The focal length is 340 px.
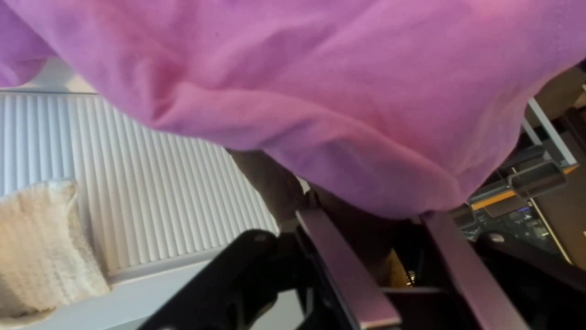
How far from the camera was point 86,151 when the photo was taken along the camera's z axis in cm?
25.5

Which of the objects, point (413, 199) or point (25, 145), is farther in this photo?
point (25, 145)

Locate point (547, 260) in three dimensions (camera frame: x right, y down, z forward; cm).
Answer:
(8.2, 3.0, 10.8)

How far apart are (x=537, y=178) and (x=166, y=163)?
4002 millimetres

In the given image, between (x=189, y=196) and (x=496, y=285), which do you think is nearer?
(x=496, y=285)

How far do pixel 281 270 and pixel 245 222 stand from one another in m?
0.186

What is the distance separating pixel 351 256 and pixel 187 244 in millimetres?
193

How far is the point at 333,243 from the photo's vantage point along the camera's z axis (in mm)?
103

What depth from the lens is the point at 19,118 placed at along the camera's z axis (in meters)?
0.243

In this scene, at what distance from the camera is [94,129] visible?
268 mm

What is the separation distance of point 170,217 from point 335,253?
0.199 meters

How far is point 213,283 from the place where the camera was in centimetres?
9.0

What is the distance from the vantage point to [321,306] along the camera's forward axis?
92 mm

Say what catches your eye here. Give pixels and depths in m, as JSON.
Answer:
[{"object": "pale cloth", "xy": [46, 242], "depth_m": 0.183}]

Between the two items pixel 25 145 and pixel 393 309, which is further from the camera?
pixel 25 145

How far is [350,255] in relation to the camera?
0.096 meters

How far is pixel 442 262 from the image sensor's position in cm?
10.0

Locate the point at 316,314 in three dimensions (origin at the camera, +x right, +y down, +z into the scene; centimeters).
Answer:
(0.6, 3.8, 8.7)
